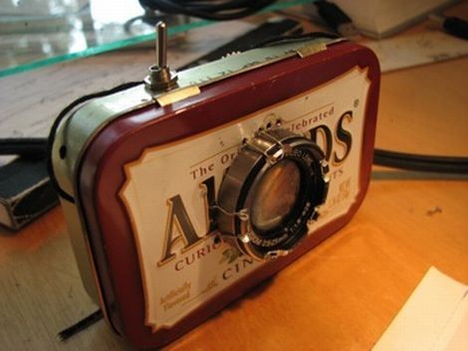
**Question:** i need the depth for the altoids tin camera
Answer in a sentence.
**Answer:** The camera depth at the altoids tin camera is 0.226 meters.

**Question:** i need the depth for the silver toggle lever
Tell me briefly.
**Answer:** The silver toggle lever sits 0.216 meters from the camera.

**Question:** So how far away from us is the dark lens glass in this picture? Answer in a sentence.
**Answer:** The camera depth at the dark lens glass is 0.239 meters.

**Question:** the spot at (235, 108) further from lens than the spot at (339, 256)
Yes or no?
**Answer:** No.

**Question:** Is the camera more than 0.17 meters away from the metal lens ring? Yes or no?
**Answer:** Yes.

